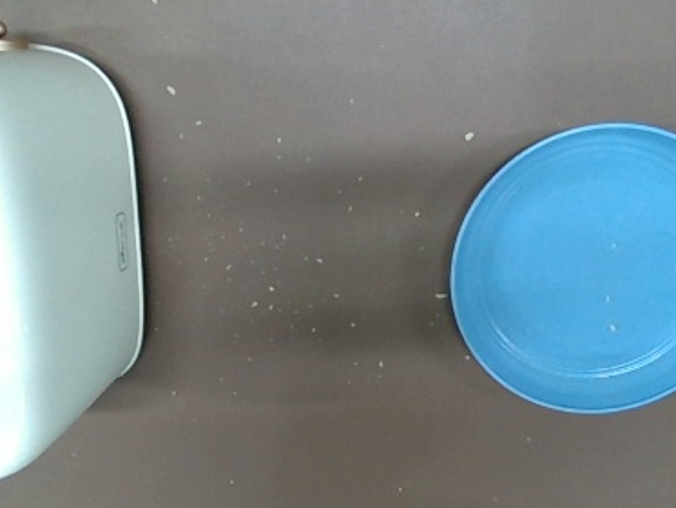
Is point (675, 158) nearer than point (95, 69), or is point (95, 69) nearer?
point (675, 158)

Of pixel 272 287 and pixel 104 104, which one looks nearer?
pixel 104 104

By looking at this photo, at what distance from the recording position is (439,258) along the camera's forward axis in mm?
483

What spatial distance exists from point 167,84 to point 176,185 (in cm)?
6.7

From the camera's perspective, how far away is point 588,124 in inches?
17.67

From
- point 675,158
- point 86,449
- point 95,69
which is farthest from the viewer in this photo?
point 86,449

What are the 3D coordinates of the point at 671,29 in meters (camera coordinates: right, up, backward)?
(0.206, 0.138, -0.429)

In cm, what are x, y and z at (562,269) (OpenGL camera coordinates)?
(15.2, -1.1, -46.8)

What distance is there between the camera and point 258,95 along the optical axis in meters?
0.467

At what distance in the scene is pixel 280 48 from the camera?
457 millimetres

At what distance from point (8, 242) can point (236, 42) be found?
198mm

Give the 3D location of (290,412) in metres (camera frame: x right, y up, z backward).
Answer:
(-0.035, -0.120, -0.527)

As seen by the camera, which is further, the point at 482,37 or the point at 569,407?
the point at 569,407

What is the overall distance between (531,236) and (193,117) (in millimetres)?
238

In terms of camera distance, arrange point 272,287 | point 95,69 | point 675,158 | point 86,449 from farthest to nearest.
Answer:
point 86,449
point 272,287
point 95,69
point 675,158

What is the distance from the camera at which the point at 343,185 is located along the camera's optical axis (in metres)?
0.477

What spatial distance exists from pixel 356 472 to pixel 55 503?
0.249 metres

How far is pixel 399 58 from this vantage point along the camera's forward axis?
1.481 ft

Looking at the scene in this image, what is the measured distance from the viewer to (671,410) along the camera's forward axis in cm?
49.6

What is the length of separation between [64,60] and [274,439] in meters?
0.300

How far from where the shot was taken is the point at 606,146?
439 millimetres

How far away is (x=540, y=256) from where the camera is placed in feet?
1.531

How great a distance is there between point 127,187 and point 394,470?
0.931 feet
